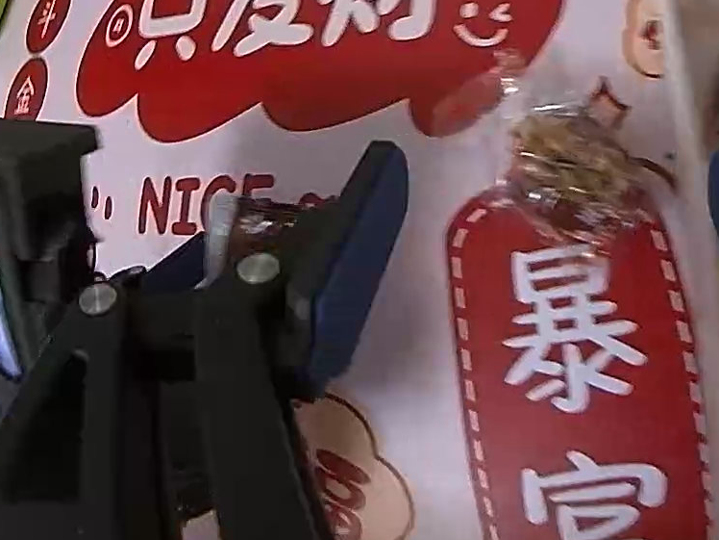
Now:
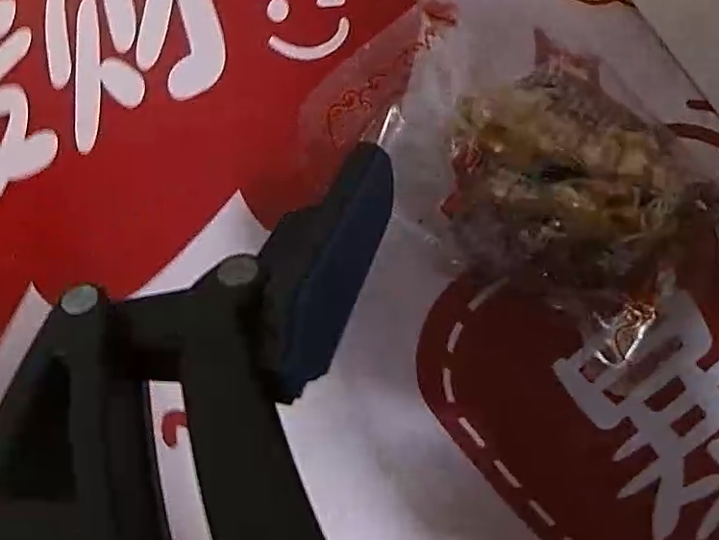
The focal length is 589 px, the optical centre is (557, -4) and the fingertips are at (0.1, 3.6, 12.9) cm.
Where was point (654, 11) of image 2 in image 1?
[668, 92]
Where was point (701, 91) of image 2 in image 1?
[674, 148]
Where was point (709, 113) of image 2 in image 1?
[672, 162]
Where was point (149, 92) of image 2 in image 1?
[378, 28]
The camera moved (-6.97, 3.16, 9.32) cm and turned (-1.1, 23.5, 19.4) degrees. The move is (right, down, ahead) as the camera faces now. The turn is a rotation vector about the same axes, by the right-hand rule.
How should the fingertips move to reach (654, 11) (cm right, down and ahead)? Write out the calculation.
In image 1: (668, 92)
Lens distortion: small
With the camera's turn undone = (668, 92) rotated by (1.1, -23.5, -19.4) degrees = (452, 79)
Parallax in x = 452 − 654 = -202 px
Pixels from centre = 452 − 557 = -105 px
Depth = (focal length × move right − pixels from centre × move ahead) ÷ parallax = (589 × (-6.97) − (-105) × 9.32) ÷ (-202) = (-4105.33 − (-978.6)) ÷ (-202) = -3126.73 ÷ (-202) = 15.5 cm
Right of the camera = (x − centre x) × depth ÷ focal length = (654 − 557) × 15.5 ÷ 589 = 2.6 cm
Down from the camera = (y − centre y) × depth ÷ focal length = (11 − (-4)) × 15.5 ÷ 589 = 0.4 cm
Offset = (right, down, depth) − fingertips = (2.6, 0.4, 15.5) − (0.1, 3.6, 12.9) = (2.5, -3.2, 2.6) cm
Between the fingers? no
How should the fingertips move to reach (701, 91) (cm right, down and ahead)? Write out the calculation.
In image 1: (674, 148)
Lens distortion: small
With the camera's turn undone = (674, 148) rotated by (1.1, -23.5, -19.4) degrees = (476, 128)
Parallax in x = 476 − 701 = -225 px
Pixels from centre = 476 − 557 = -81 px
Depth = (focal length × move right − pixels from centre × move ahead) ÷ parallax = (589 × (-6.97) − (-81) × 9.32) ÷ (-225) = (-4105.33 − (-754.92)) ÷ (-225) = -3350.41 ÷ (-225) = 14.9 cm
Right of the camera = (x − centre x) × depth ÷ focal length = (701 − 557) × 14.9 ÷ 589 = 3.6 cm
Down from the camera = (y − centre y) × depth ÷ focal length = (91 − (-4)) × 14.9 ÷ 589 = 2.4 cm
Offset = (right, down, depth) − fingertips = (3.6, 2.4, 14.9) − (0.1, 3.6, 12.9) = (3.5, -1.2, 2.0) cm
Between the fingers? no
